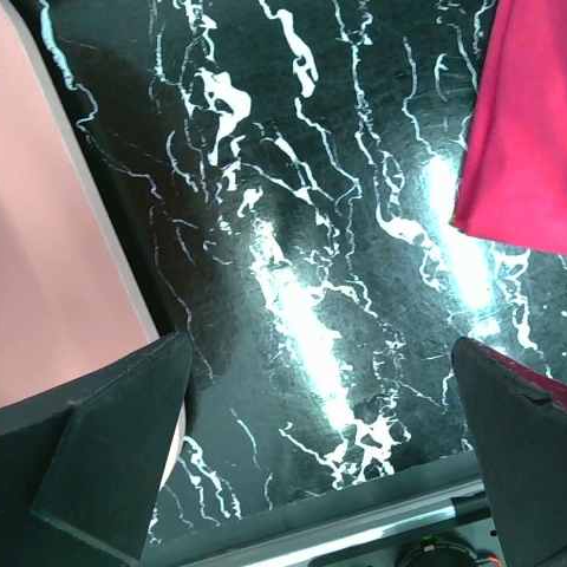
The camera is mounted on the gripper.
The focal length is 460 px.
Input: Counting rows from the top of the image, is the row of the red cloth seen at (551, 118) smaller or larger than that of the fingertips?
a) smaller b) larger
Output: a) smaller
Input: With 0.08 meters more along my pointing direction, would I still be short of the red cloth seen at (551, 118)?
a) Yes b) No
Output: a) Yes
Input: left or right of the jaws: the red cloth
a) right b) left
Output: a) right
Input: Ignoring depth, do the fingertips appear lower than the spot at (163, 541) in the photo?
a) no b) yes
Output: a) no
